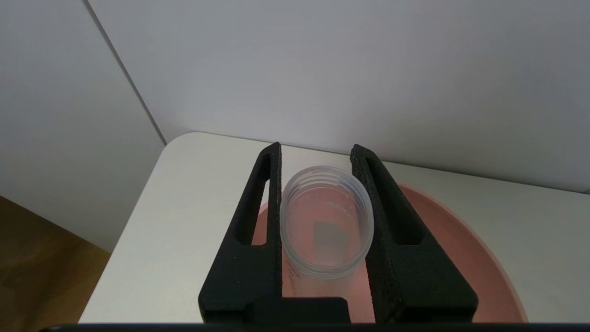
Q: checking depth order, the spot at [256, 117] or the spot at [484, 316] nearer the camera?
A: the spot at [484, 316]
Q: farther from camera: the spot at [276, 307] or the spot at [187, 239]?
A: the spot at [187, 239]
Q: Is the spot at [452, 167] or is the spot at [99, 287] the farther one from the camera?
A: the spot at [452, 167]
